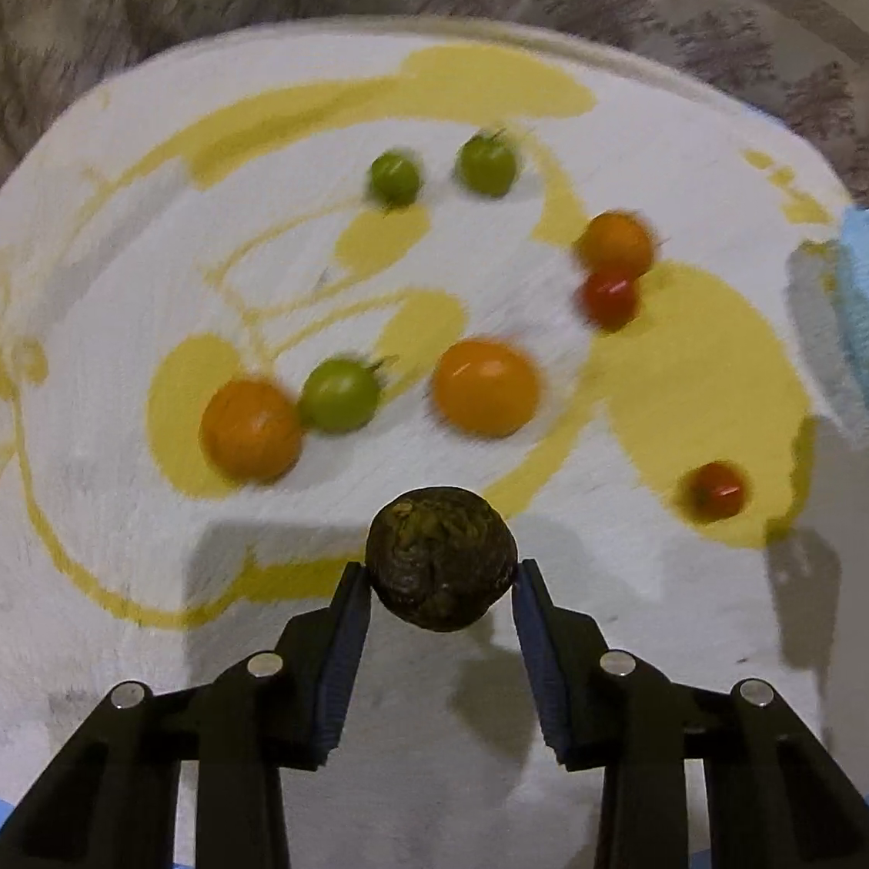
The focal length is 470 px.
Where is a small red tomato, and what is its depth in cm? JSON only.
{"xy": [609, 291], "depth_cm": 19.5}
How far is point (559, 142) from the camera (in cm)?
25.5
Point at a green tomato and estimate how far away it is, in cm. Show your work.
Position in the image: (340, 395)
Edges: (328, 432), (353, 358)
Span in pixels = √((353 − 328)² + (432 − 358)²) = 78 px
Actual span ≈ 2.9 cm
Depth = focal length × actual span / span in pixels = 470 × 2.9 / 78 = 17.5 cm
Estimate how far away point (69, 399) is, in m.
0.175
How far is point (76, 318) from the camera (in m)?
0.187
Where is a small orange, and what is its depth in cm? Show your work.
Position in the image: (486, 388)
Edges: (438, 364), (534, 412)
Span in pixels = √((534 − 438)² + (412 − 364)²) = 107 px
Actual span ≈ 4.0 cm
Depth = focal length × actual span / span in pixels = 470 × 4.0 / 107 = 17.6 cm
